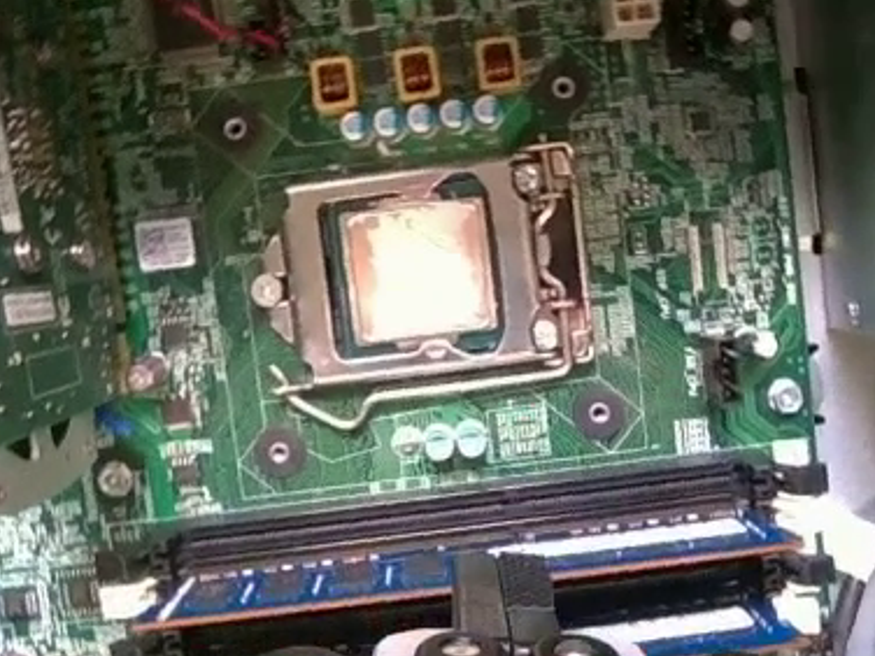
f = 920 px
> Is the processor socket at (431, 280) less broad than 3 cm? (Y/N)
N
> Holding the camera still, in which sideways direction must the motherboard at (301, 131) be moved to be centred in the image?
right
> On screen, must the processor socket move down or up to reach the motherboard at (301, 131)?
up
